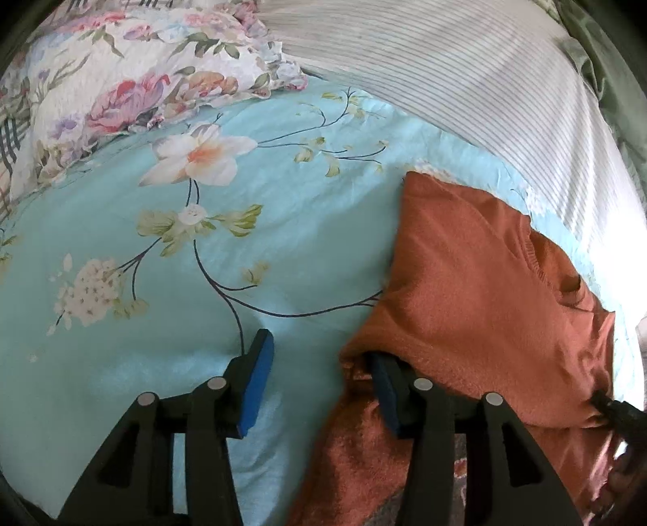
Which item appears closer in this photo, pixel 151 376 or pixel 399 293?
pixel 151 376

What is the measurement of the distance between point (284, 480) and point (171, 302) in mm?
108

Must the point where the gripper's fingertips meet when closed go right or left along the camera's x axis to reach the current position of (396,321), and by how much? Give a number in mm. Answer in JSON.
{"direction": "right", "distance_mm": 40}

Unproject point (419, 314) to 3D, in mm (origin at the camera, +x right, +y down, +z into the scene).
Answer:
(54, 22, 126)

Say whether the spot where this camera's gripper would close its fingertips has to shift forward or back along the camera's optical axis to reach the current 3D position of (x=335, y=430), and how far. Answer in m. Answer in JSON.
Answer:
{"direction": "back", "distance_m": 0.032}

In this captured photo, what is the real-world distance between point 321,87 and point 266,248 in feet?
0.98

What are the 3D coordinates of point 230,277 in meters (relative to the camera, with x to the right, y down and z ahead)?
(-0.051, 0.002, 0.138)

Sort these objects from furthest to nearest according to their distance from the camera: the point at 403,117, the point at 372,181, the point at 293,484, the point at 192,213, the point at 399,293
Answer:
the point at 403,117 → the point at 372,181 → the point at 192,213 → the point at 399,293 → the point at 293,484

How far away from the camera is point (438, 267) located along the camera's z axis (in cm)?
14.9

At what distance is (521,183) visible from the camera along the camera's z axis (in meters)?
0.30

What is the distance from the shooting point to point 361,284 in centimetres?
15.5

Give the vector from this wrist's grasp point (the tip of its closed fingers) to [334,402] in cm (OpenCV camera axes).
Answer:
(0.8, 2.9, -1.8)

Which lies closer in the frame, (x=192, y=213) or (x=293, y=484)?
(x=293, y=484)

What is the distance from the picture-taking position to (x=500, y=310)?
0.15m

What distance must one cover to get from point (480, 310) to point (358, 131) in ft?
0.75

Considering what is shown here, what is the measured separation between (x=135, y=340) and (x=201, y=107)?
27.2 centimetres

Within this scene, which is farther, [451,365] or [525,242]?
[525,242]

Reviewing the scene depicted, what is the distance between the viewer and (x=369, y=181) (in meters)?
0.21

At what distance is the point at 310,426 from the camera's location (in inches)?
4.06

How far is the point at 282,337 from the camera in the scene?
126mm

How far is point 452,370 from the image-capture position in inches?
4.19

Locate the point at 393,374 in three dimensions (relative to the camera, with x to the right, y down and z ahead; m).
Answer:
(0.029, 0.039, 0.088)

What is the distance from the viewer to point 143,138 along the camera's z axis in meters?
0.19

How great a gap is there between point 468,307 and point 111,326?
0.22 metres

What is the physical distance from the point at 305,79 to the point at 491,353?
41.9 centimetres

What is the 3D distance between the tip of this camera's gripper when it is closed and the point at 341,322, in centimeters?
1.6

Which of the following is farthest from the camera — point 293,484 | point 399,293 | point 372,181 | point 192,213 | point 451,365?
point 372,181
